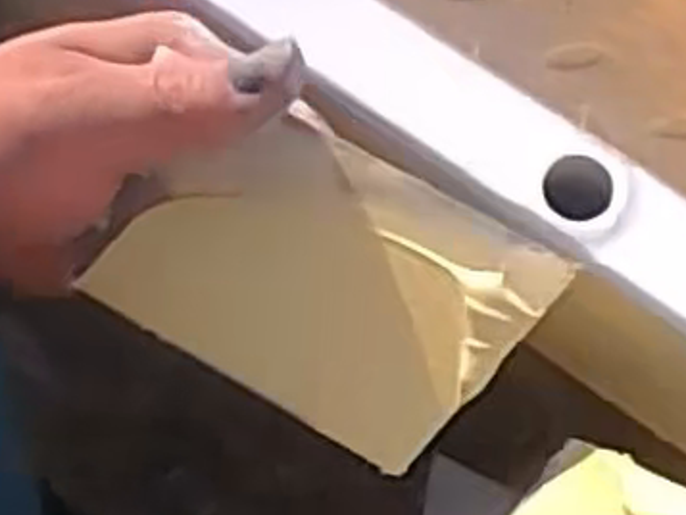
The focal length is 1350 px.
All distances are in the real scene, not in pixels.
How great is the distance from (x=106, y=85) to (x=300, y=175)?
0.057 m

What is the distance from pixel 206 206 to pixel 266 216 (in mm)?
18

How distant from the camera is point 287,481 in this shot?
4.915 ft

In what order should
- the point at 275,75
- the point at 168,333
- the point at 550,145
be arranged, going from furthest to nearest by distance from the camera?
1. the point at 550,145
2. the point at 168,333
3. the point at 275,75

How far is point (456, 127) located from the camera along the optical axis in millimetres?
433

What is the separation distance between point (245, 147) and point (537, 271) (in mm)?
88

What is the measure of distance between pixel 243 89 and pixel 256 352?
7.5cm

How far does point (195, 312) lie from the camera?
38.7 centimetres

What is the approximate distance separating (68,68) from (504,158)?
0.139 metres

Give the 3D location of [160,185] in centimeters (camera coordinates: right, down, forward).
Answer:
(-5.1, -2.0, 38.5)

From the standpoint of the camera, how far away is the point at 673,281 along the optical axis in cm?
41.4

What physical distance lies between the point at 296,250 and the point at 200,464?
3.824 feet

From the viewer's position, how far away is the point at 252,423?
4.985 ft

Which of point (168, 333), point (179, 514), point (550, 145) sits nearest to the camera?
point (168, 333)

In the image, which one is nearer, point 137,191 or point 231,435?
point 137,191

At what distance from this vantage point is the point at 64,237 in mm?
395

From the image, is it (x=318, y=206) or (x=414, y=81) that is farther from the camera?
(x=414, y=81)

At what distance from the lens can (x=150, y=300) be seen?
0.390 meters

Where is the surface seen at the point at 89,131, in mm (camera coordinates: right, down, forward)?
(-67, -33, 365)

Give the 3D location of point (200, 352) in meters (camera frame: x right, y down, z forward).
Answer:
(-0.040, 0.027, 0.387)

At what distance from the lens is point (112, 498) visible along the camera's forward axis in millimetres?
1499

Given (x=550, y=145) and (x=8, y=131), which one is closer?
(x=8, y=131)

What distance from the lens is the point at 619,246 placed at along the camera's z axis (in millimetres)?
417
